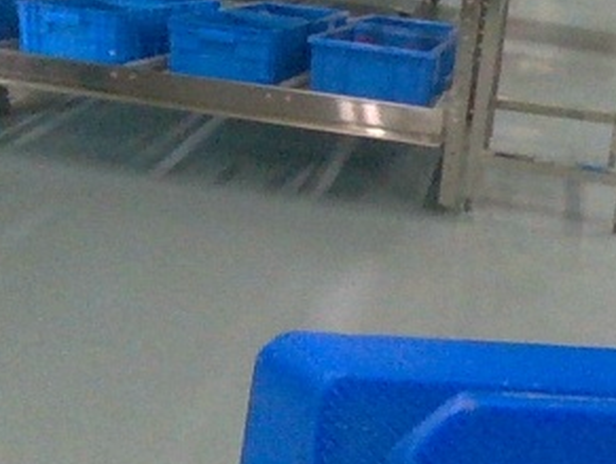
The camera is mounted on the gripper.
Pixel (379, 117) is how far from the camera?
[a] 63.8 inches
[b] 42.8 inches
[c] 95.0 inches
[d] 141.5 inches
[c] 95.0 inches
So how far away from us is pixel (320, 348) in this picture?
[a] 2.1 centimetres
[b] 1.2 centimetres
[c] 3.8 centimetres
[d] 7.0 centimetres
[d] 7.0 centimetres
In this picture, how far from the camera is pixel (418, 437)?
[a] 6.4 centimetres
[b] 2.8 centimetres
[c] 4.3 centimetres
[a] 6.4 centimetres
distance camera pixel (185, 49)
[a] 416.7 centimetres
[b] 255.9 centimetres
[b] 255.9 centimetres
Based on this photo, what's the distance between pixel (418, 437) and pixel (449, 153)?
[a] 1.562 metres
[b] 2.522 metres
[b] 2.522 metres
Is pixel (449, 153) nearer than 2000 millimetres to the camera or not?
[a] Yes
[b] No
[b] No
